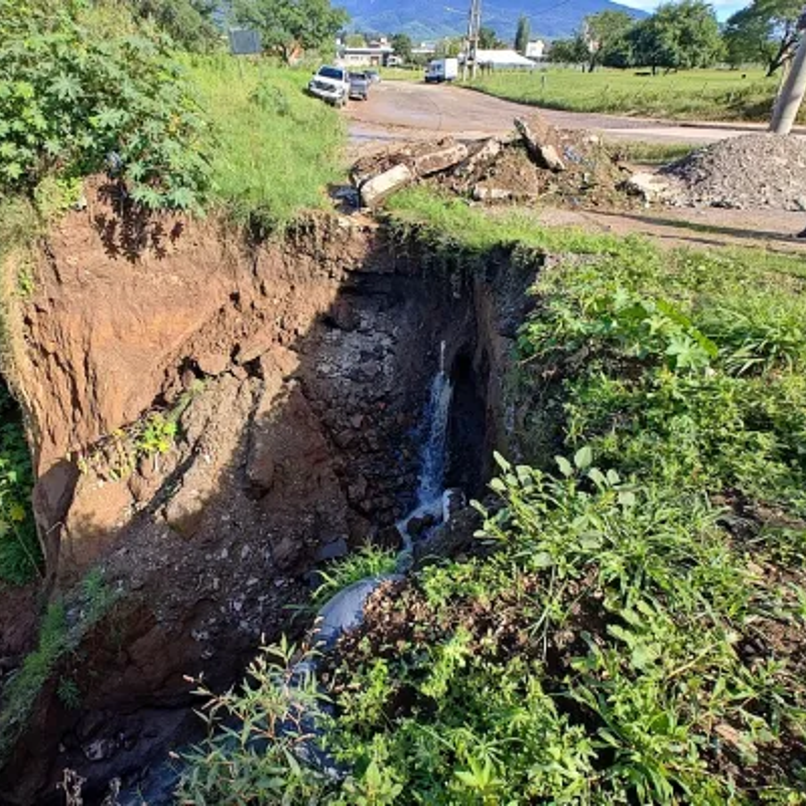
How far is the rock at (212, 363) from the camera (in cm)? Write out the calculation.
Edges: (195, 362), (230, 362)
Real size ≈ 36.8 cm
Size in the image = 230 - 195 = 35 px
Focal length ≈ 570 px
Depth = focal length · real size / size in the image = 570 · 36.8 / 35 = 599.3 cm
